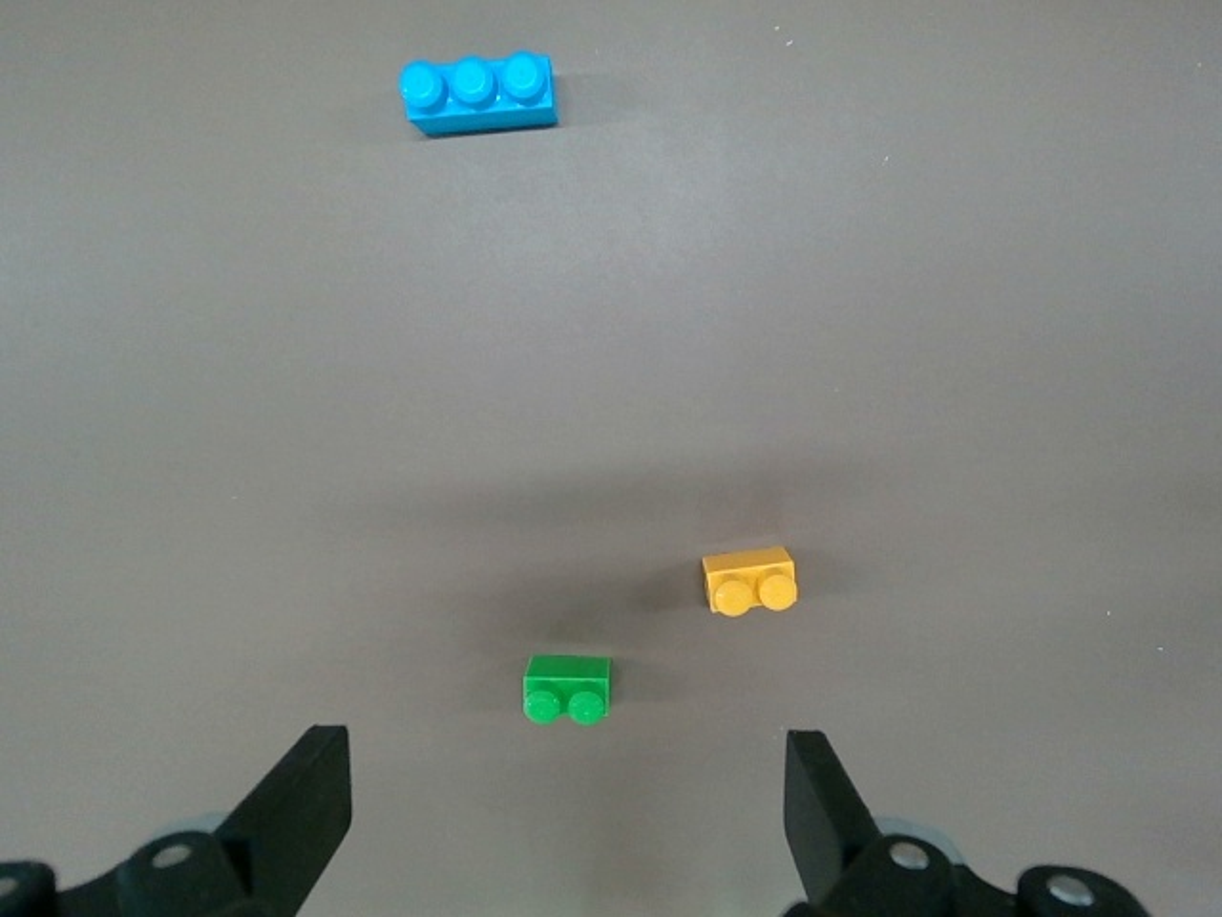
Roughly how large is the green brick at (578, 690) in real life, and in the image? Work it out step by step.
True span ≈ 6.3 cm
Edge pixels: (524, 690), (610, 690)
Apparent span = 610 - 524 = 86 px
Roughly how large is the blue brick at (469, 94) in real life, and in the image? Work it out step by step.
True span ≈ 9.4 cm
Edge pixels: (403, 101), (553, 87)
Apparent span = √((553 - 403)² + (101 - 87)²) = 151 px
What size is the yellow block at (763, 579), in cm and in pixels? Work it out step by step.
True span ≈ 6.1 cm
Edge pixels: (707, 587), (795, 576)
Apparent span = √((795 - 707)² + (587 - 576)²) = 89 px
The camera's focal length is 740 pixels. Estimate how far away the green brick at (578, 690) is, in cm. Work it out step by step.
Distance from the camera = focal length × true span / apparent span = 740 × 6.3 / 86 = 54.2 cm
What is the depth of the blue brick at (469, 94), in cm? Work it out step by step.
Distance from the camera = focal length × true span / apparent span = 740 × 9.4 / 151 = 46.1 cm
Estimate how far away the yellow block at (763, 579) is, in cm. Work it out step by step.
Distance from the camera = focal length × true span / apparent span = 740 × 6.1 / 89 = 50.7 cm
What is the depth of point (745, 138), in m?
0.50
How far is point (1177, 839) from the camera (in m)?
0.60
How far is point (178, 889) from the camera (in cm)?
9.8
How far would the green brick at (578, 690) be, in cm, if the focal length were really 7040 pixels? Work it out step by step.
Distance from the camera = focal length × true span / apparent span = 7040 × 6.3 / 86 = 515.7 cm
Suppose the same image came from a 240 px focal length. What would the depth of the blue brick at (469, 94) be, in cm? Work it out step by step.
Distance from the camera = focal length × true span / apparent span = 240 × 9.4 / 151 = 14.9 cm
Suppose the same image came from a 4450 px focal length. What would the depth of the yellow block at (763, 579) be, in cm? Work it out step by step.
Distance from the camera = focal length × true span / apparent span = 4450 × 6.1 / 89 = 305.0 cm
